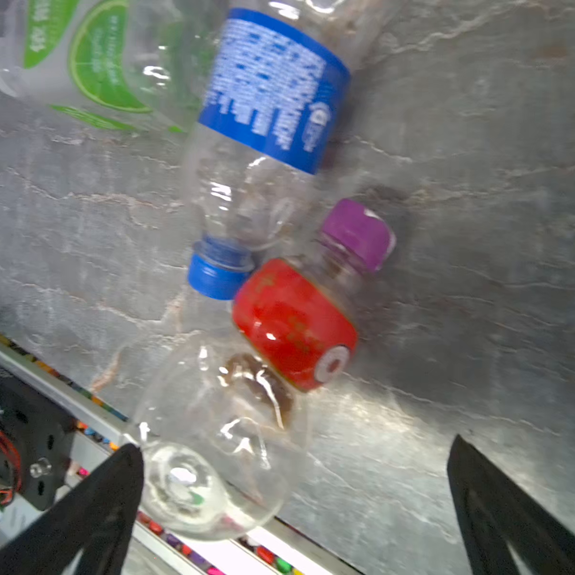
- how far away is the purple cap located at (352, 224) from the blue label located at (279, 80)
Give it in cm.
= 5.8
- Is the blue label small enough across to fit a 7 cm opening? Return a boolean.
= True
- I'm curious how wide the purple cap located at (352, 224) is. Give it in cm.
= 1.8
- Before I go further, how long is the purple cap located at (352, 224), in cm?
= 3.0
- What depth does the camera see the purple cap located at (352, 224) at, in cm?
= 13.5
